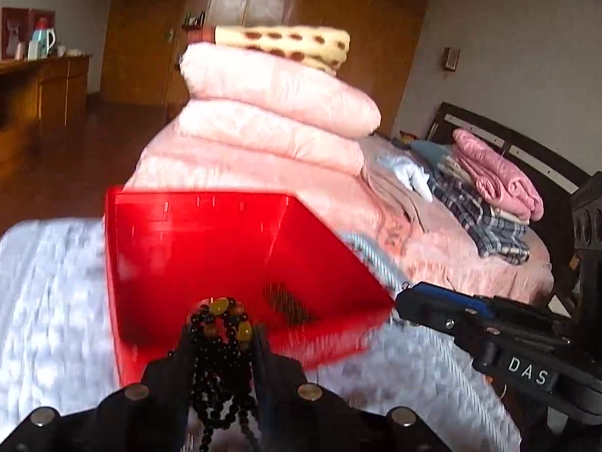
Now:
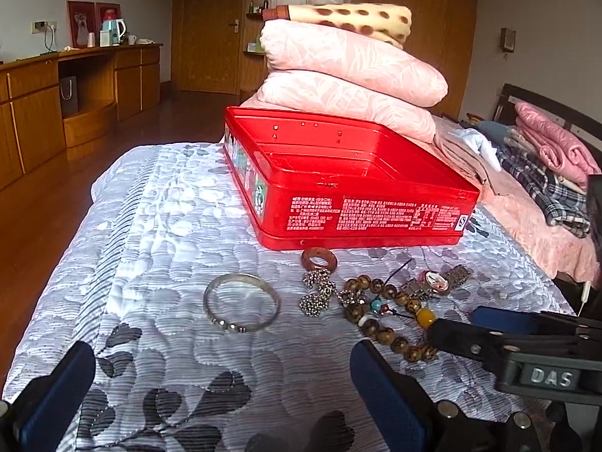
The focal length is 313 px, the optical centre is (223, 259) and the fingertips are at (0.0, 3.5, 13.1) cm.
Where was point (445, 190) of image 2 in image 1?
[349, 317]
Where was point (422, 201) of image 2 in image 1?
[318, 335]
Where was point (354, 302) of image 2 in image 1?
out of view
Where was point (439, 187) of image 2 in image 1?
[338, 321]
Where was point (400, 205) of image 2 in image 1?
[289, 344]
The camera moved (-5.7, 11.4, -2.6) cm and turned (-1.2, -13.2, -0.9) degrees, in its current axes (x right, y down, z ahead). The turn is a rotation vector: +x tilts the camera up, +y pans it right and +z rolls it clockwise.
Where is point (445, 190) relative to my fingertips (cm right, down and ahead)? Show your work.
Match in image 1: (349, 317)
Lens distortion: too large to triangulate
Depth ≈ 23.3 cm
Right of the camera ≈ 20.8 cm
Down from the camera ≈ -6.5 cm
Offset = (right, down, depth) - fingertips = (20.8, -6.5, 23.3) - (0.0, 3.5, 13.1) = (20.8, -10.0, 10.2) cm
Would the fingertips close on that exact spot? no
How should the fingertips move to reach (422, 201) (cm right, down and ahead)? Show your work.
Match in image 1: (318, 335)
Lens distortion: too large to triangulate
Depth ≈ 23.8 cm
Right of the camera ≈ 18.0 cm
Down from the camera ≈ -5.3 cm
Offset = (right, down, depth) - fingertips = (18.0, -5.3, 23.8) - (0.0, 3.5, 13.1) = (18.0, -8.8, 10.7) cm
Would the fingertips close on that exact spot? no
